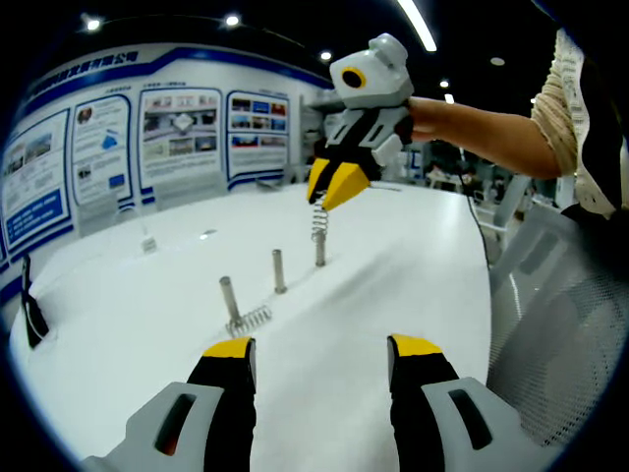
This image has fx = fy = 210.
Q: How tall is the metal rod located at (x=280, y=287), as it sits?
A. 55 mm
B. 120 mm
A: A
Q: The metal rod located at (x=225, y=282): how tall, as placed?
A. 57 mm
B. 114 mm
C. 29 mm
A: A
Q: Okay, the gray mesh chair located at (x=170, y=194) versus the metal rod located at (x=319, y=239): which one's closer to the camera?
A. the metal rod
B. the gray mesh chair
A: A
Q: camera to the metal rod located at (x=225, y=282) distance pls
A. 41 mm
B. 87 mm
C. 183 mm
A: C
